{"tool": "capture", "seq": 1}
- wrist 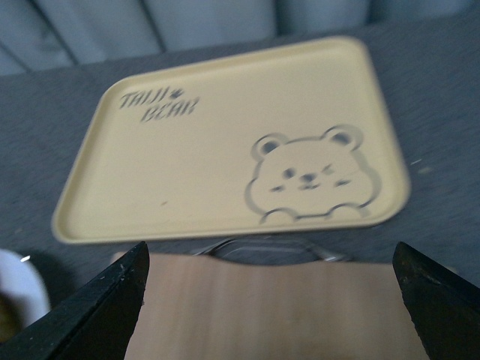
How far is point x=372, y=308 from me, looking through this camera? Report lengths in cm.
17.1 centimetres
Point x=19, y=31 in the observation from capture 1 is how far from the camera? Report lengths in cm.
41.7 centimetres
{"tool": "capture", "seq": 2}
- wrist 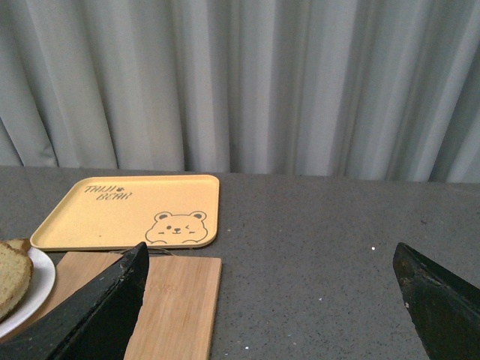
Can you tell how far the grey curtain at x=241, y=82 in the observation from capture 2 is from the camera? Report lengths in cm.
64.7 centimetres
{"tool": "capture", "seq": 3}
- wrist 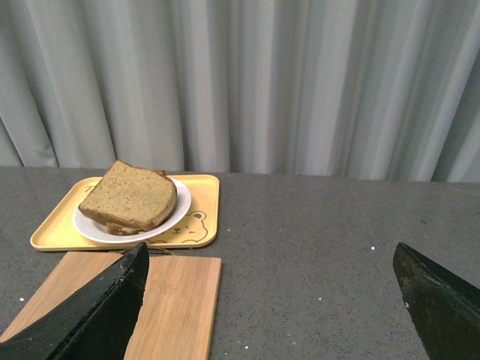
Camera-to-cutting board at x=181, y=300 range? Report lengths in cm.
37.8 centimetres
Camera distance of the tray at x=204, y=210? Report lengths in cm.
58.0 centimetres
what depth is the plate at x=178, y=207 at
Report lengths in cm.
53.6 centimetres
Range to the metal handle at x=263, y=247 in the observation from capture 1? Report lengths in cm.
22.1 centimetres
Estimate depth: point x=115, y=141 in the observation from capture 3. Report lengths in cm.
72.0 centimetres
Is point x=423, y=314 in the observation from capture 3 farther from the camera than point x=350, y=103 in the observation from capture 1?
no
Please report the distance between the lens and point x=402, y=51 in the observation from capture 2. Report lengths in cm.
56.4 centimetres
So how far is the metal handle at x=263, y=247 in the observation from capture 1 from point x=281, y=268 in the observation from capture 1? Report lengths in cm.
2.8 centimetres
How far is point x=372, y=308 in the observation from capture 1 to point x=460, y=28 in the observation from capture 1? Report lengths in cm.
31.0 centimetres
